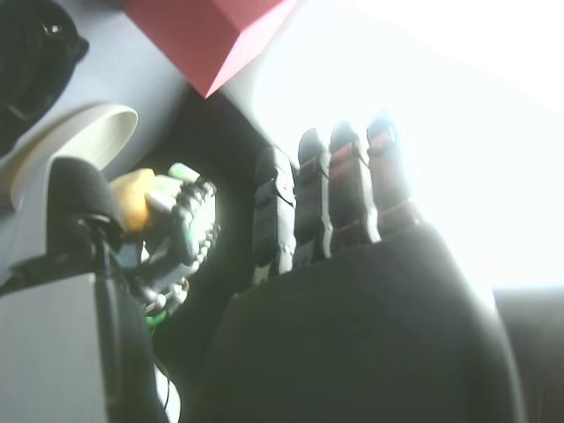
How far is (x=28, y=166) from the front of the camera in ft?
1.004
